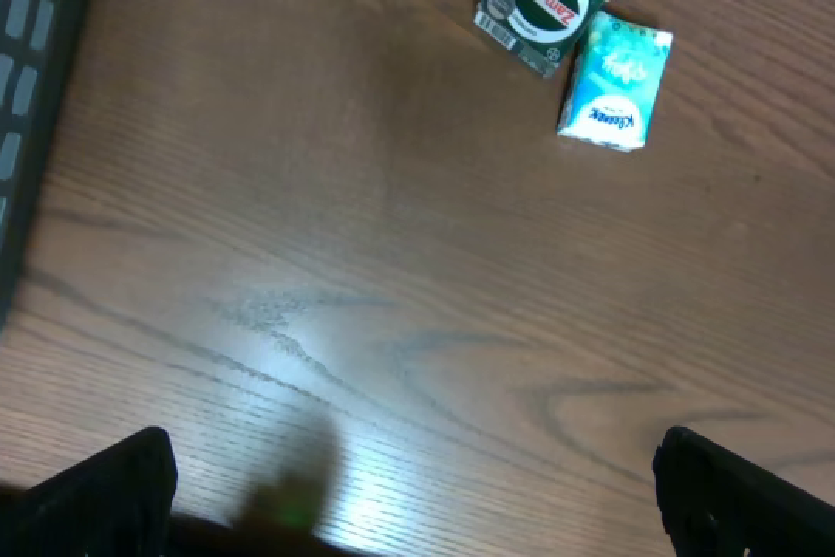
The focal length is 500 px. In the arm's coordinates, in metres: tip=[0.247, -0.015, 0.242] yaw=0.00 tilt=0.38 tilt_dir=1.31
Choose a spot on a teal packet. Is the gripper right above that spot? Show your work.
Teal packet: pixel (620, 64)
Going straight down, the gripper lands at: (369, 294)
Gap right in the image ≈ 0.155 m
Gap up in the image ≈ 0.149 m
Image right, in the arm's axes = (cos(yaw), sin(yaw)) = (cos(0.00), sin(0.00)) = (1.000, 0.000)
Image up, in the arm's axes = (-sin(yaw), cos(yaw)) = (0.000, 1.000)
Move = gap right × image right + gap up × image up = 0.155 × (1.000, 0.000) + 0.149 × (0.000, 1.000) = (0.155, 0.149) m
Target = tip + move = (0.247, -0.015) + (0.155, 0.149) = (0.402, 0.134) m
Distance to move = √(0.155² + 0.149²) = 0.215 m
Lined up (within 0.02 m)? 0.215 ≥ 0.02, so no
